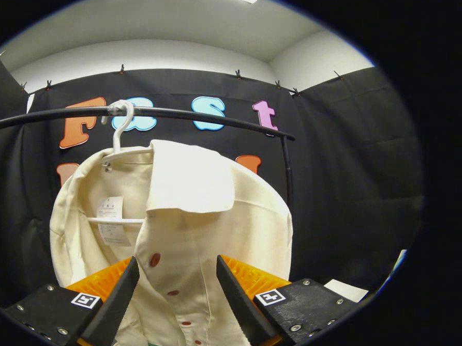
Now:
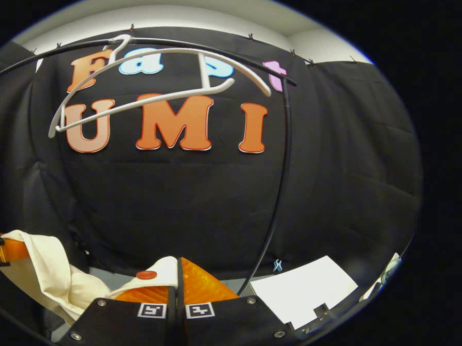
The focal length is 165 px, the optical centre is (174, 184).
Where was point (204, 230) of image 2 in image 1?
hidden
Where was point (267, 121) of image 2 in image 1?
[261, 170]
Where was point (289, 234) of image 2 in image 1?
[294, 269]
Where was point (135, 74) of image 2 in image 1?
[129, 130]
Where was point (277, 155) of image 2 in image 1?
hidden
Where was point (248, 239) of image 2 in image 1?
hidden
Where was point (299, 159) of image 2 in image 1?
[295, 200]
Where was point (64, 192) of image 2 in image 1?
hidden
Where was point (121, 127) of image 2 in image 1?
hidden
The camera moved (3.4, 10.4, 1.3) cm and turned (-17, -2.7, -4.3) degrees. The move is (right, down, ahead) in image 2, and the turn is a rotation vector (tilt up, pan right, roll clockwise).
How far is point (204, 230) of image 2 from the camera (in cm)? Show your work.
In image 1: hidden, so can't triangulate
Depth by eye: about 93.7 cm
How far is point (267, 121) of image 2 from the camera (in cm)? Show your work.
In image 1: (261, 170)
Lens distortion: too large to triangulate
Depth by eye: about 74.1 cm
